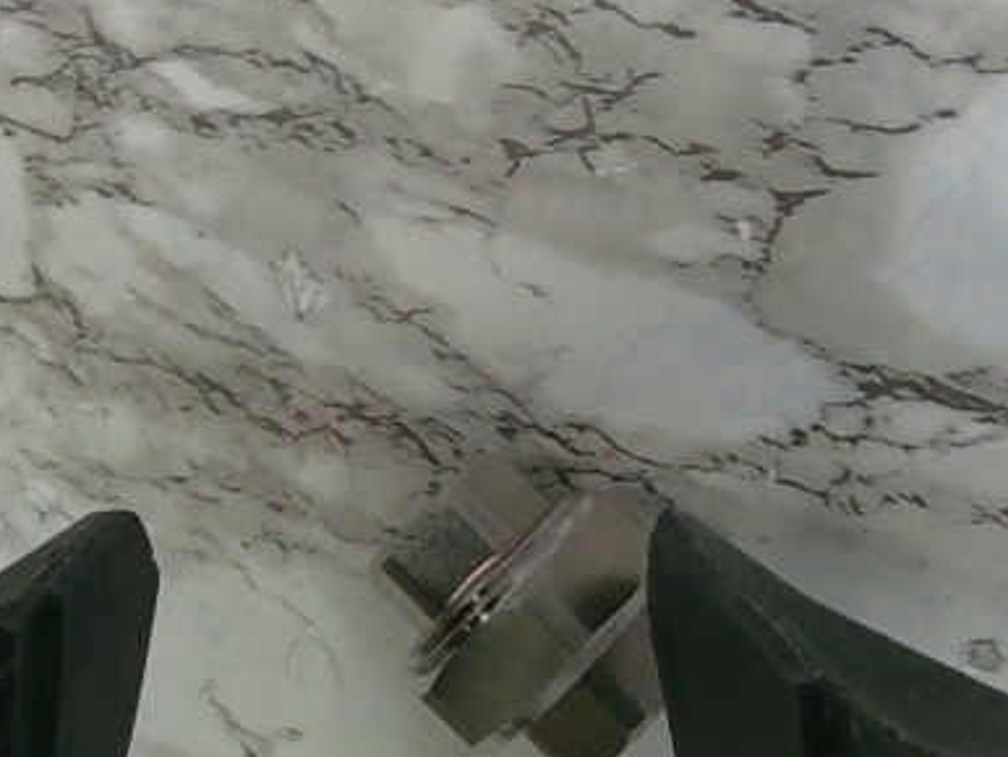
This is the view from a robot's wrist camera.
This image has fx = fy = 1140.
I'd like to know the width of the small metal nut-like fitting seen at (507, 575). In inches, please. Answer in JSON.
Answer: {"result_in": 1.9}
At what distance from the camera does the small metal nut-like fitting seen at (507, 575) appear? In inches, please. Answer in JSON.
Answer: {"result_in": 6.4}
